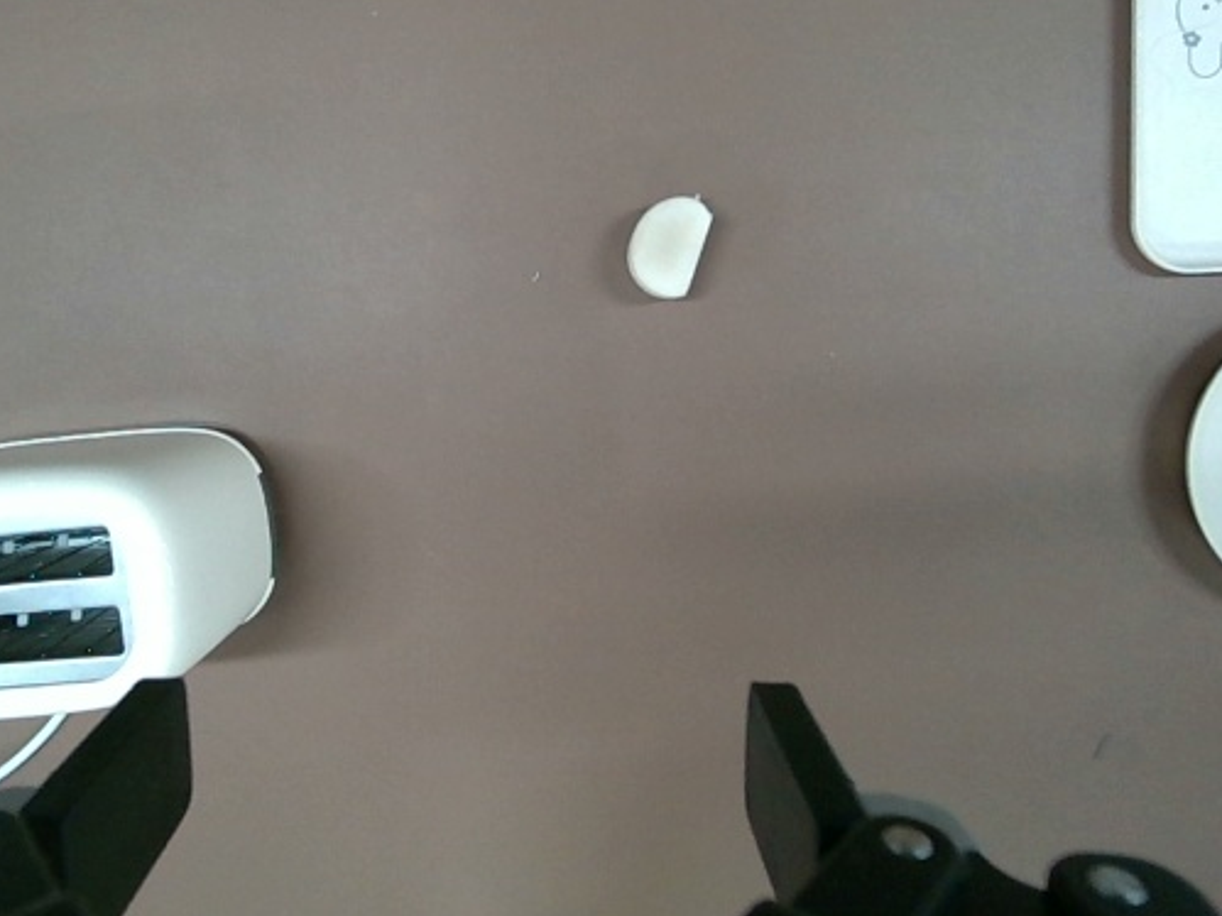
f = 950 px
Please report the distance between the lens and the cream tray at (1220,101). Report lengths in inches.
22.9 inches
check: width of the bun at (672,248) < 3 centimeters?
no
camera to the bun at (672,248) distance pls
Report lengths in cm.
59.4 centimeters
